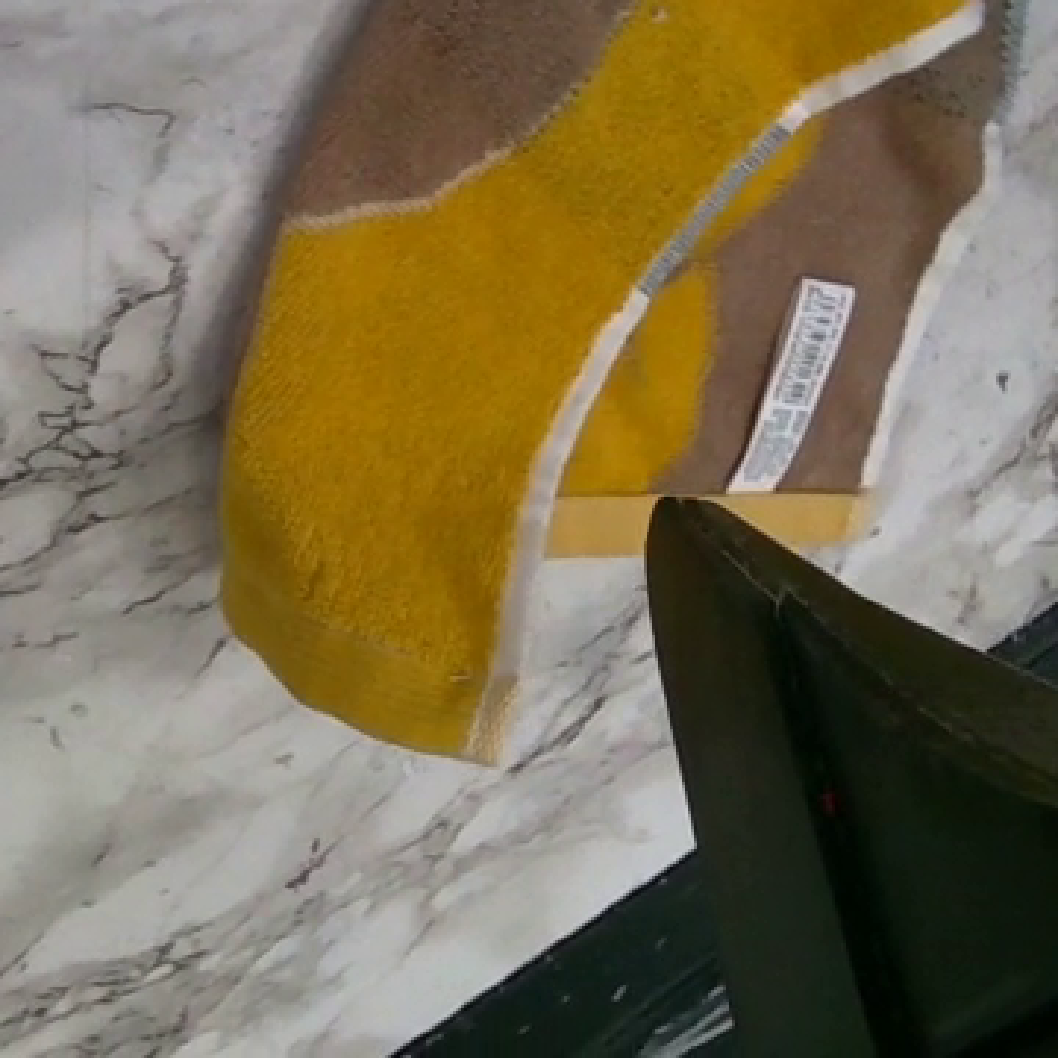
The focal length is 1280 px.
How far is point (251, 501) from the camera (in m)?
0.22
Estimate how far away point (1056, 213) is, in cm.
32.8
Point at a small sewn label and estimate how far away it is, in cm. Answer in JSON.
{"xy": [818, 321], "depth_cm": 29.5}
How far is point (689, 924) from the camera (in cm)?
36.8
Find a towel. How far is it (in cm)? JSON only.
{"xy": [636, 163], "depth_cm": 25.7}
